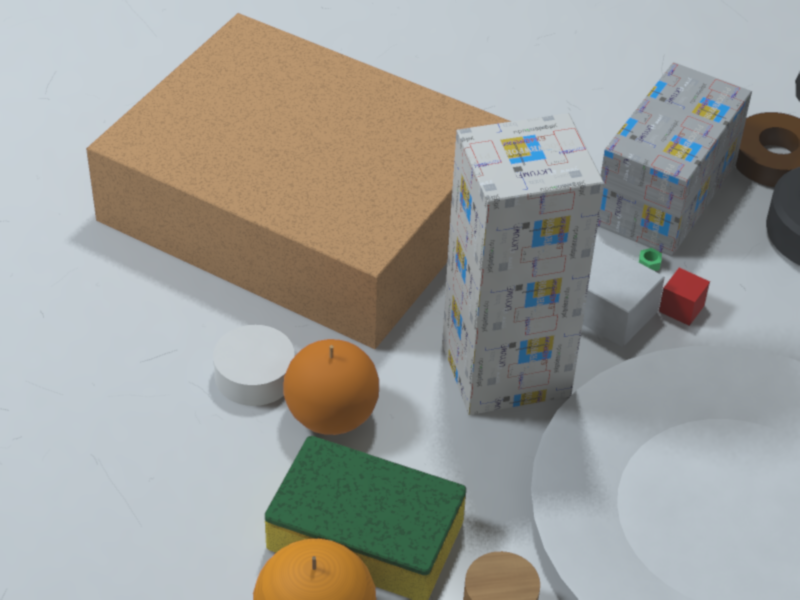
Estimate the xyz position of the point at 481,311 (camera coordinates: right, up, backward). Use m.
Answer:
(0.052, -0.007, -1.082)

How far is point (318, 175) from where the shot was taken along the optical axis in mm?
1211

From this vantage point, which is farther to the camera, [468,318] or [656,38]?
[656,38]

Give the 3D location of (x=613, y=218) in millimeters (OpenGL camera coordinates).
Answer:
(160, 61, -1274)

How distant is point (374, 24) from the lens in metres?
1.46

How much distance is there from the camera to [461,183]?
106.8 centimetres

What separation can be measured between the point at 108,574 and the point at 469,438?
25.5cm

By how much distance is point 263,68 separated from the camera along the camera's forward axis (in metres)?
1.29

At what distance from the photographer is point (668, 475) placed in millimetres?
1120

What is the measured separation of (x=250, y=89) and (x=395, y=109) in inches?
4.35

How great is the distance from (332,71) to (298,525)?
0.40 meters

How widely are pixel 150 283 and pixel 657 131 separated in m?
0.39

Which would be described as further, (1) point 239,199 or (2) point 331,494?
(1) point 239,199

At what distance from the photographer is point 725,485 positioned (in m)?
1.12

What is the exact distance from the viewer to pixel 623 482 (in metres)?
1.11

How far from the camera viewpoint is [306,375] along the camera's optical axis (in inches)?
43.54

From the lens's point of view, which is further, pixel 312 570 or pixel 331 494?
pixel 331 494
